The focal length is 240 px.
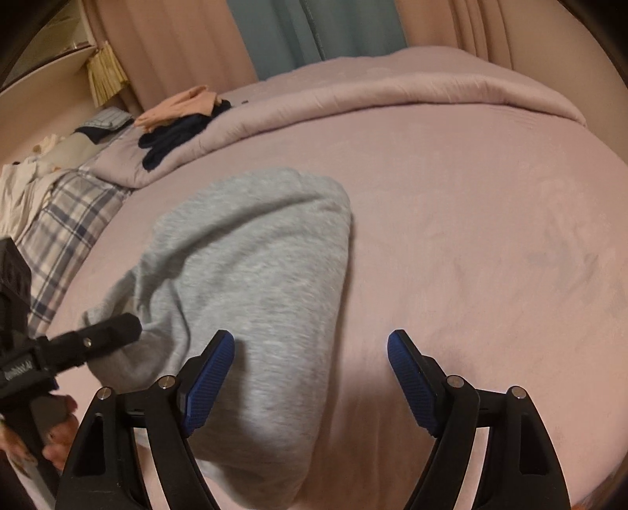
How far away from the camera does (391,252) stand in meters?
0.205

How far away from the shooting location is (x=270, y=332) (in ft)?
0.416

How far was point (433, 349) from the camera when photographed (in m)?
0.145

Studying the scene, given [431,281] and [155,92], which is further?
[155,92]

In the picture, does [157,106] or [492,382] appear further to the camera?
[157,106]

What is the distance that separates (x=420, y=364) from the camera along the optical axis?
8.1cm

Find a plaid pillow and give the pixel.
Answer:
(66, 219)

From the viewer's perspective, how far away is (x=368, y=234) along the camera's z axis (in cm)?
22.6

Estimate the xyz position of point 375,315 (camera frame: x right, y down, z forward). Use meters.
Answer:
(0.045, 0.032, 0.176)

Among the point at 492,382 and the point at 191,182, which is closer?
the point at 492,382

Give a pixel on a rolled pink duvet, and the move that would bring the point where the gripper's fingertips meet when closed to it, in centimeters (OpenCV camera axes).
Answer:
(392,98), offset (18.2, -44.0, 31.2)

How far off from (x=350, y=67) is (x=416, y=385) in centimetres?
105.2

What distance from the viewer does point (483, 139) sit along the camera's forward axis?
292mm

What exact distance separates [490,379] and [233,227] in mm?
215

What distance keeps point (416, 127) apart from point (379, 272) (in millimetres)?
340

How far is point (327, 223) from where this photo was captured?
18.3 cm

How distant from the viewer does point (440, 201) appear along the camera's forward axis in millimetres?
231

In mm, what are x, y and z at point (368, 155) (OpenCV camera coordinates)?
(82, -176, 334)

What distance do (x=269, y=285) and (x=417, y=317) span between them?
10.5 cm
